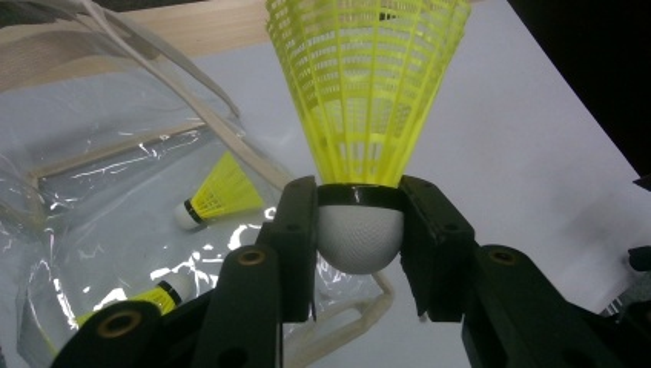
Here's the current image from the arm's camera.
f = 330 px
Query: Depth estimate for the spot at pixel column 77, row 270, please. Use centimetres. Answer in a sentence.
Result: Measured from the camera, the spot at pixel column 77, row 270 is 29 centimetres away.
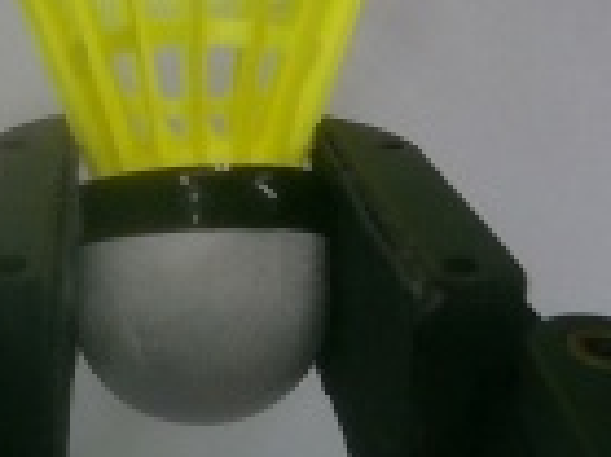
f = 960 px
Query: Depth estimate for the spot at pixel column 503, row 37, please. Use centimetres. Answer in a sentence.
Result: Measured from the camera, the spot at pixel column 503, row 37 is 26 centimetres away.
